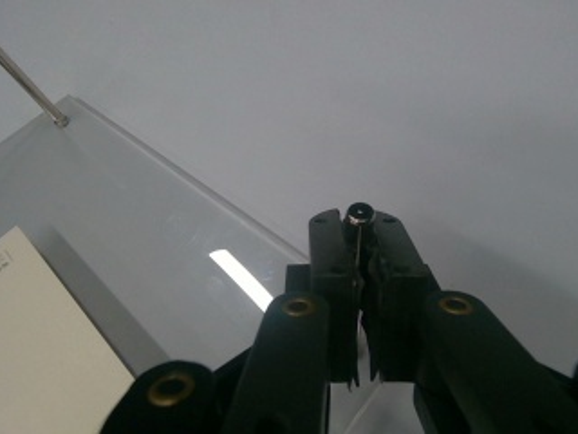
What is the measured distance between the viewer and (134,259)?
18.0 cm

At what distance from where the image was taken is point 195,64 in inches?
8.72

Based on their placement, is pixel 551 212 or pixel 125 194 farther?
pixel 125 194

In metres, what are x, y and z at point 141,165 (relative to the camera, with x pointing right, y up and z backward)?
(-0.074, 0.026, -0.203)

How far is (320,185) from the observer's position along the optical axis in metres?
0.16

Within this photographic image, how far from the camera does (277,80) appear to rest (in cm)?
19.4

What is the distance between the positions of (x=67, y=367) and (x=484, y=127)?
195 mm

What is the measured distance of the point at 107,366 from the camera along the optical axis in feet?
0.53

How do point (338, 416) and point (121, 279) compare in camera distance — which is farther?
point (121, 279)

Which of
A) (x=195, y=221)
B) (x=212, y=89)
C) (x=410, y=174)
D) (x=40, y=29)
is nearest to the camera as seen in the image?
(x=410, y=174)

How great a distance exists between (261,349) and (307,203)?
10.3cm

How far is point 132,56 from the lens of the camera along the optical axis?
24.5 cm

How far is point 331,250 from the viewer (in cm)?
8.6

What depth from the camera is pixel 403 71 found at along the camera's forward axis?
169 mm

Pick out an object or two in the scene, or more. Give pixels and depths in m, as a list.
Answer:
- thin metal pin (354, 216): 0.100 m

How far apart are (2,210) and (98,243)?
79mm

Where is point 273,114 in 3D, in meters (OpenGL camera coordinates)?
(-0.007, 0.048, -0.186)
